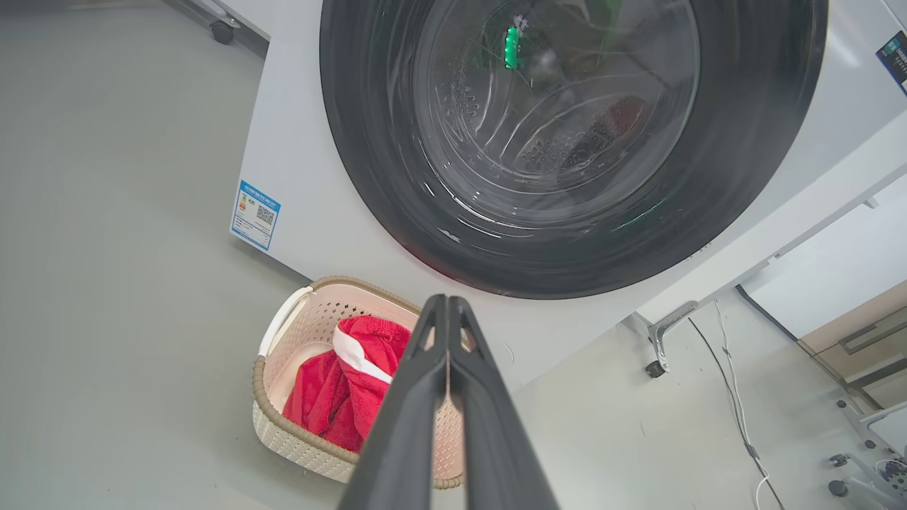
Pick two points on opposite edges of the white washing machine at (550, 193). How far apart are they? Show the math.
Real size ≈ 70.0 cm
Edge pixels: (237, 193), (796, 193)
Apparent size = 796 - 237 = 559 px
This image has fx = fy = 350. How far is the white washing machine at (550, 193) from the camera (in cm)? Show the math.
Distance = focal length * real size / apparent size = 350 * 70.0 / 559 = 43.8 cm
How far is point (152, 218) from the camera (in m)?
0.526
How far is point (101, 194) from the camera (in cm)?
50.4
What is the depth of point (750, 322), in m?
2.327
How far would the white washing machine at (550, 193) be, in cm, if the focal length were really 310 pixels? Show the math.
Distance = focal length * real size / apparent size = 310 * 70.0 / 559 = 38.8 cm
